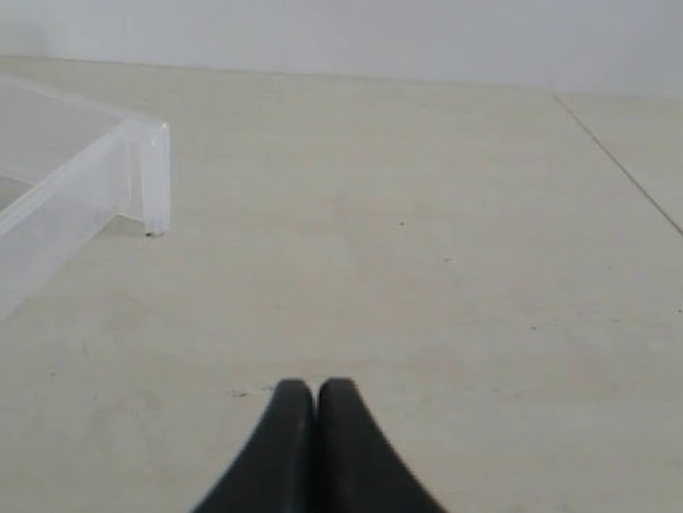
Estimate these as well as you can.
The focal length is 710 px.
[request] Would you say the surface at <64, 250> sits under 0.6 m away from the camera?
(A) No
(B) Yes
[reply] B
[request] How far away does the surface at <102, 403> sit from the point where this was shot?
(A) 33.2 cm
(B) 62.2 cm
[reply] A
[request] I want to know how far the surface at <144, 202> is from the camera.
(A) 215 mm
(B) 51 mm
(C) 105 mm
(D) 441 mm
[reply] D
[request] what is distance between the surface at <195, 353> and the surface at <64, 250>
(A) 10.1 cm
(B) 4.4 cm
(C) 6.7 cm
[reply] A
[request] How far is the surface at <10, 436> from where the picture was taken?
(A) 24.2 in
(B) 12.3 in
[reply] B
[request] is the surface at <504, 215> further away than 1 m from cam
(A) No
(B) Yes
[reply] A
